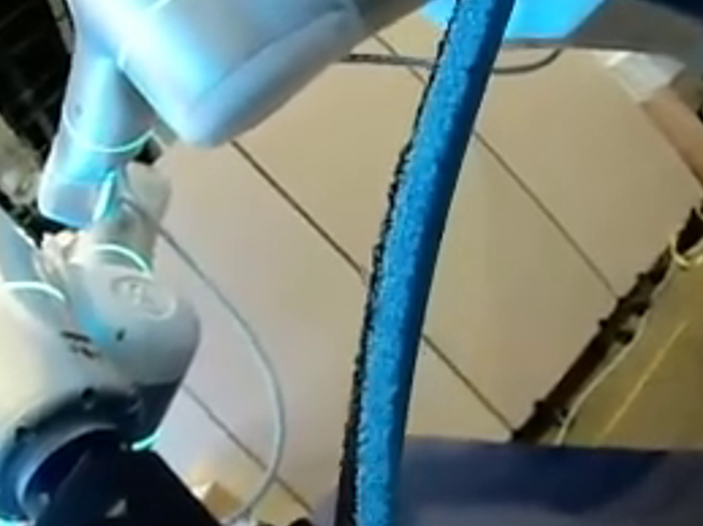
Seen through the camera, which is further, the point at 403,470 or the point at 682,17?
the point at 403,470

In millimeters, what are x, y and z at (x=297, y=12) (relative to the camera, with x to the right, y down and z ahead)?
(-36, -163, 345)

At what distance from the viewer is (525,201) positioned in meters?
2.426

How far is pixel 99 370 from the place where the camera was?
9.74 inches

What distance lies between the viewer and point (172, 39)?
0.333m

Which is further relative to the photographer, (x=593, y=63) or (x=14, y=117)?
(x=14, y=117)

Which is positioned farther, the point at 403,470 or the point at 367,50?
the point at 367,50

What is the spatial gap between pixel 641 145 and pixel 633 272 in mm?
646

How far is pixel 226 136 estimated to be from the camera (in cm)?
36.7

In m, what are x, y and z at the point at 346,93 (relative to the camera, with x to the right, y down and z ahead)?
(-0.027, -0.709, 2.325)

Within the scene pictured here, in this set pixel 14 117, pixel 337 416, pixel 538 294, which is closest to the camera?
pixel 337 416

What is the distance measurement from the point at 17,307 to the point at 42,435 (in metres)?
0.069

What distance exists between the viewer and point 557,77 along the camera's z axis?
2520 millimetres

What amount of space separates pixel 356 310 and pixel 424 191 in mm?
2173

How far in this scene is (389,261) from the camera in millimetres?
80

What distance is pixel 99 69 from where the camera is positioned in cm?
39.2

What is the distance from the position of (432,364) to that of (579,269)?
2.676ft

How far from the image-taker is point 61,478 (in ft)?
0.695

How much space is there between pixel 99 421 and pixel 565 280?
95.61 inches

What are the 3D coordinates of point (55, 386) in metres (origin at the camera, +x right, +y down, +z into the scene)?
(-0.130, 0.050, 0.224)

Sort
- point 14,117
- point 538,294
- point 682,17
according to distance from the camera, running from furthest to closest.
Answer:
point 14,117 → point 538,294 → point 682,17

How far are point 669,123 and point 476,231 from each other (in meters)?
1.185

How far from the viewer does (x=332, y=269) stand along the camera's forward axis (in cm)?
224.4
